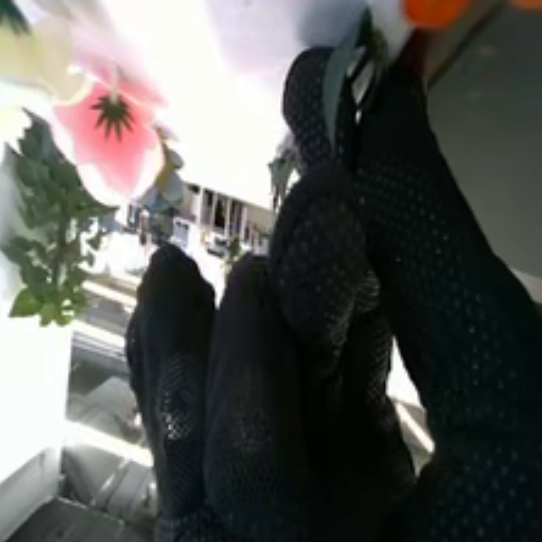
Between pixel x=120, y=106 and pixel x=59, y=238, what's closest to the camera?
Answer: pixel x=120, y=106
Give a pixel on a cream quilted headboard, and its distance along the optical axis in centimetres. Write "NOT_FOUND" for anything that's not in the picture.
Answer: NOT_FOUND
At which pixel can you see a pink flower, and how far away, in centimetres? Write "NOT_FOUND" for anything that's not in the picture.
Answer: x=111, y=137, 13.8 cm
